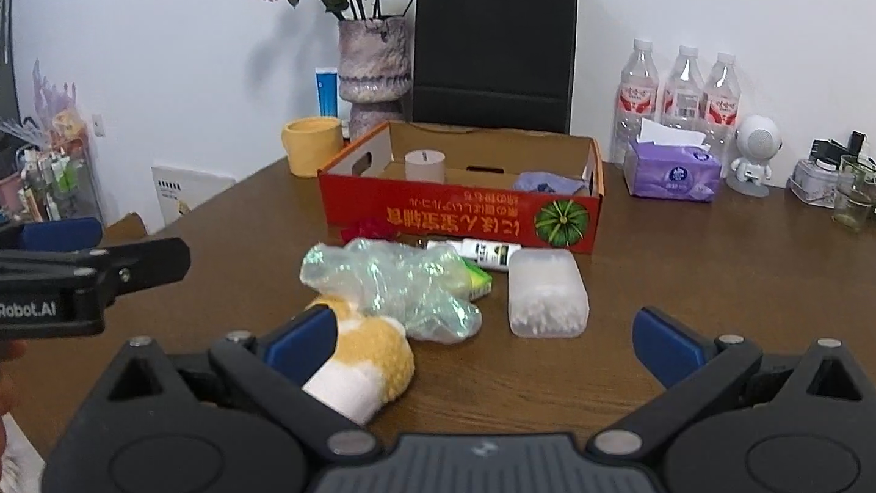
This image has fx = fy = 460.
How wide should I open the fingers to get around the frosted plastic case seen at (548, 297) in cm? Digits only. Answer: 6.5
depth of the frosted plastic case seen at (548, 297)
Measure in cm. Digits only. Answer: 36.3
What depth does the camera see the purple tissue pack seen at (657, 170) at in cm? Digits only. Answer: 62.8
